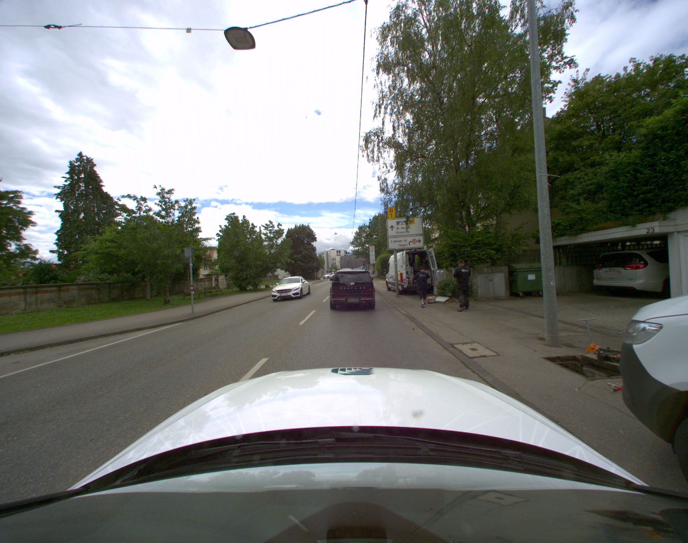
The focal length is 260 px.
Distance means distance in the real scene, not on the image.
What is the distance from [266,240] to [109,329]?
20.8m

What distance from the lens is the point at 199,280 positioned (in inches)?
1135

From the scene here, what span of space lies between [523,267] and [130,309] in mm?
18806

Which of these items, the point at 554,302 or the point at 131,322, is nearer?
the point at 554,302

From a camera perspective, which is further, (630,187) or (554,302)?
(630,187)

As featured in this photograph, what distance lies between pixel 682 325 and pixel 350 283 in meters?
8.33

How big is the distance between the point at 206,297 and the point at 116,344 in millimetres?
13947

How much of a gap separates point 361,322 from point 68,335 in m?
8.72

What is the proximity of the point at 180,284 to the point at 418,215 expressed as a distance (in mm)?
23294

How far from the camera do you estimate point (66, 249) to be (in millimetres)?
34684

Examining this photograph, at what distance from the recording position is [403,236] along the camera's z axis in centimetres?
1670

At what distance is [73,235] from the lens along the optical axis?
3478 cm

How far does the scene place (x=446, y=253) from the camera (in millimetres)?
13211

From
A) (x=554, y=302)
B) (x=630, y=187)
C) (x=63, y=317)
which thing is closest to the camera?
(x=554, y=302)

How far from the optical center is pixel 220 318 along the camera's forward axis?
33.4 feet

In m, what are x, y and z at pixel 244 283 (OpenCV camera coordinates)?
(-9.96, 1.22, 24.48)

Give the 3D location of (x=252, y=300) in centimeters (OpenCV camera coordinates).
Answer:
(-633, 197, 1693)

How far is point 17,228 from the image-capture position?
3371 cm

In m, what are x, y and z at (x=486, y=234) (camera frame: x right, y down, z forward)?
(6.03, -1.55, 11.29)

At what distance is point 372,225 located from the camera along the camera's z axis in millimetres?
55134

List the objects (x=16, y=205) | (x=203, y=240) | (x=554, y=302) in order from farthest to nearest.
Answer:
(x=16, y=205) > (x=203, y=240) > (x=554, y=302)

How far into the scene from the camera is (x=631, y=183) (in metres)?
8.61

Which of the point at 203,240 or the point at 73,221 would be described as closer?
the point at 203,240
